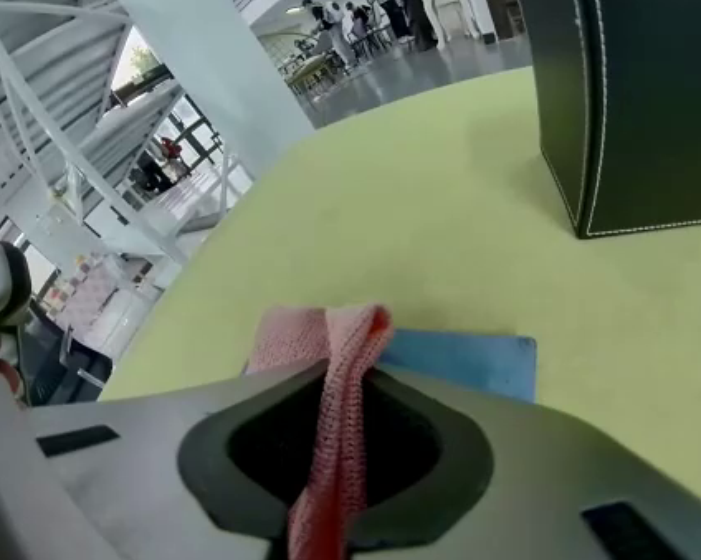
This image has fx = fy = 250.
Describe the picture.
A gripper is at a pink knitted cloth on a yellow-green tabletop, with a flat blue item beneath it, a dark stitched box nearby, and a large room with people in the background.
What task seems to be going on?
The gripper seems to be handling a pink cloth over a flat blue object, perhaps to wipe or move something.
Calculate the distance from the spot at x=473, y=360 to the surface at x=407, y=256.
0.080 metres
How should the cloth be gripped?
Pinch a fold between the fingers.
